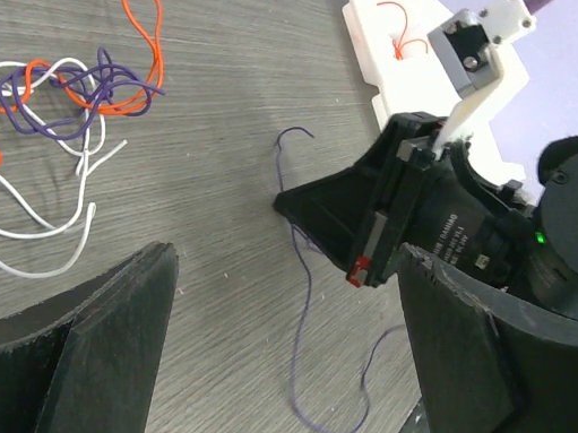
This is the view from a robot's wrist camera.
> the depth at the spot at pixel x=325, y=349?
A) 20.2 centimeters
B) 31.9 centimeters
B
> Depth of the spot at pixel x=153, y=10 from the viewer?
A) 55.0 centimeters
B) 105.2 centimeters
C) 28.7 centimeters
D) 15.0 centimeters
C
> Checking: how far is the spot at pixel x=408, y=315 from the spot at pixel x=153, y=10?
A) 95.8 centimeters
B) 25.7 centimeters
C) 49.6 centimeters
B
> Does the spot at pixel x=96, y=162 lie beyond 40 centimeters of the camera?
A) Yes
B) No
B
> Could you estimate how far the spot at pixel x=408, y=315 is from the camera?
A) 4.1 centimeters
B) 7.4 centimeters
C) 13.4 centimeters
C
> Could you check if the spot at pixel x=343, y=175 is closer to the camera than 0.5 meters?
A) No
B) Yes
B
